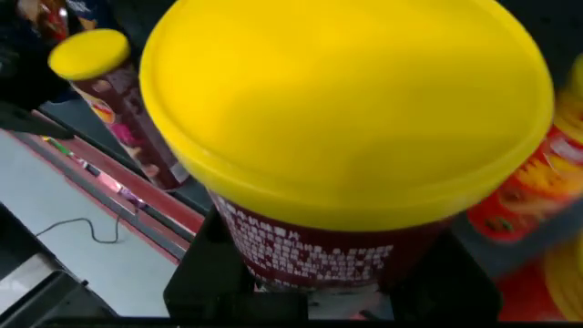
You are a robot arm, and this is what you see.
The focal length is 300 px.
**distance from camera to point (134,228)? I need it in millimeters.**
1263 millimeters

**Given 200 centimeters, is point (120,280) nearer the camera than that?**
yes

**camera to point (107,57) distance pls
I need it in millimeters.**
258 millimeters

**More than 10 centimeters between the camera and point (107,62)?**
yes

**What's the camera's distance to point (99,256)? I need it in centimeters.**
131.9 centimeters

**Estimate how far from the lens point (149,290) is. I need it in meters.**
1.219 meters

